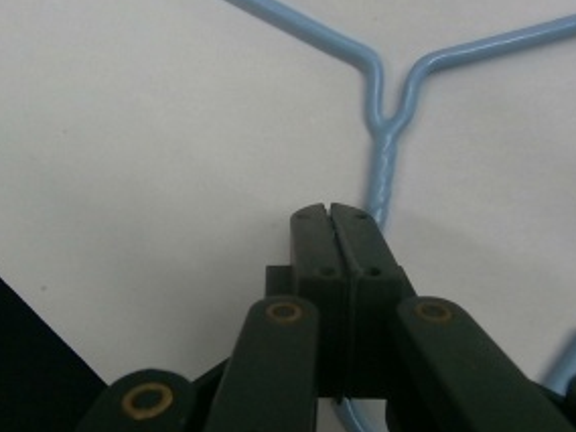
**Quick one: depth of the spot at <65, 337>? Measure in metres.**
0.118 metres.

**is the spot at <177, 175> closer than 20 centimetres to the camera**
yes

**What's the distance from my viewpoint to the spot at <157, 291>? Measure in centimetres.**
11.7 centimetres, roughly.

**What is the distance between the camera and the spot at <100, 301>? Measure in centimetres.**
11.8 centimetres from the camera.

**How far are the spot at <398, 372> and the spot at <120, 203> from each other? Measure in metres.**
I get 0.087 metres.

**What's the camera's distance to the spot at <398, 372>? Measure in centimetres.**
Roughly 6.9 centimetres from the viewpoint.

